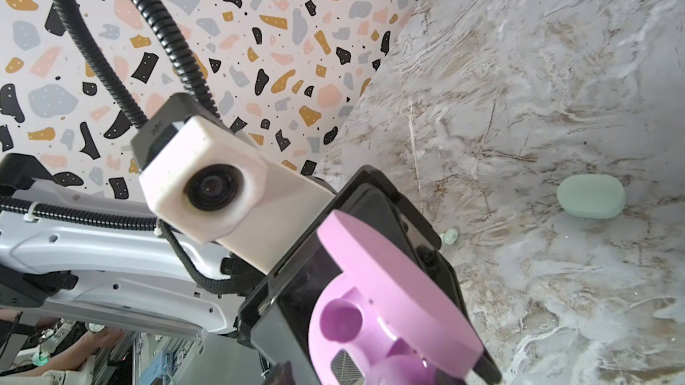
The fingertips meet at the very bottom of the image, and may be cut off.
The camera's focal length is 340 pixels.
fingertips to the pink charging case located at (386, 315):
2.1 centimetres
